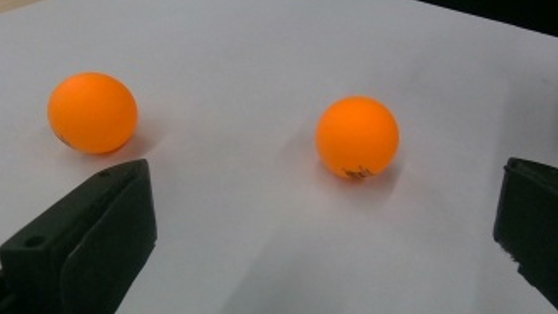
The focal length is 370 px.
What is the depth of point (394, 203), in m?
0.18
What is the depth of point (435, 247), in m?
0.16
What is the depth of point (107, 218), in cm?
6.7
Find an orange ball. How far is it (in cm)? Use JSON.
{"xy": [92, 113], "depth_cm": 16.8}
